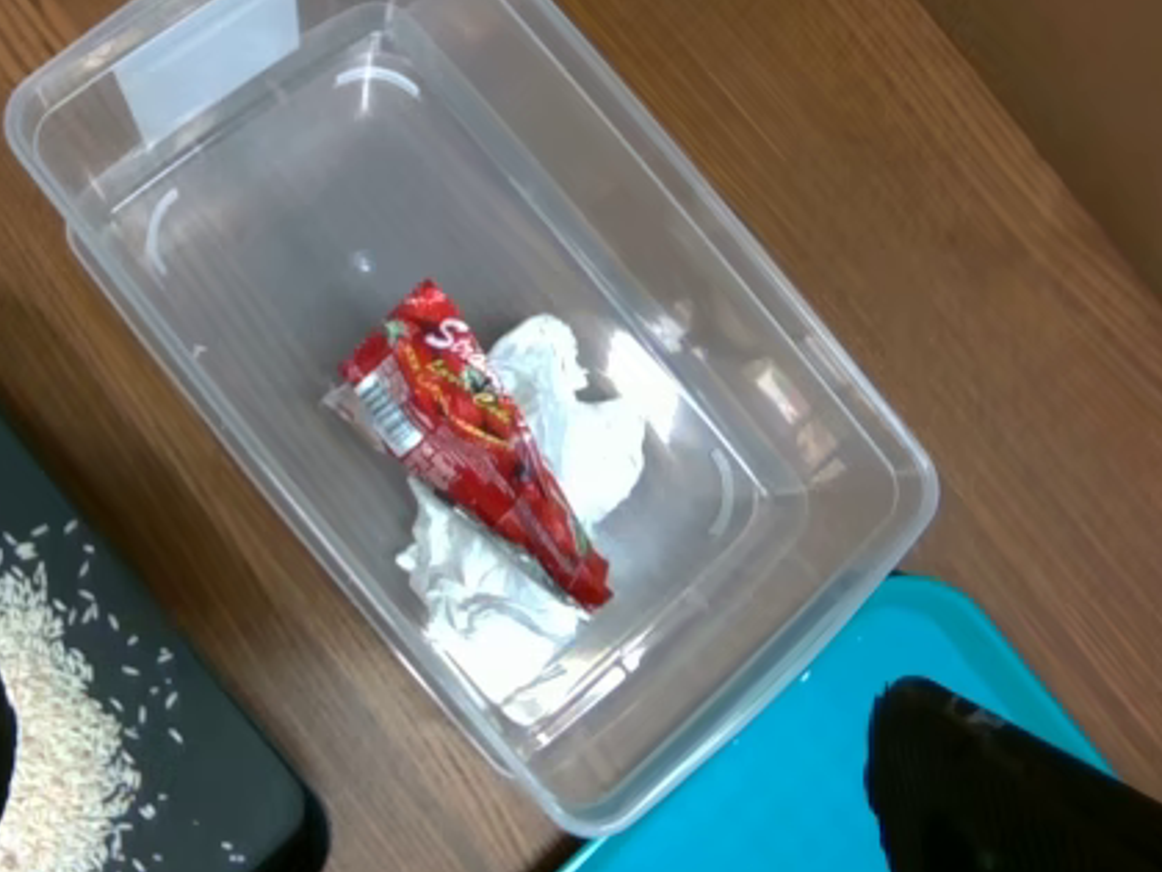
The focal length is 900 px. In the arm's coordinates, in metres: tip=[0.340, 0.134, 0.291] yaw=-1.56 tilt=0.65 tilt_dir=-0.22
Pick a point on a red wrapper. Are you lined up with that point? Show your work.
Red wrapper: at (485, 449)
Spot straight below the gripper: (322, 594)
Gap right in the picture ≈ 0.056 m
Gap up in the picture ≈ 0.055 m
Picture right, in the arm's axes = (cos(yaw), sin(yaw)) = (cos(-1.56), sin(-1.56)) = (0.011, -1.000)
Picture up, in the arm's axes = (-sin(yaw), cos(yaw)) = (1.000, 0.011)
Move = gap right × picture right + gap up × picture up = 0.056 × (0.011, -1.000) + 0.055 × (1.000, 0.011) = (0.056, -0.055) m
New position = tip + move = (0.340, 0.134) + (0.056, -0.055) = (0.396, 0.079) m
Distance to move = √(0.056² + (-0.055)²) = 0.078 m
Lined up (within 0.02 m)? 0.078 ≥ 0.02, so no
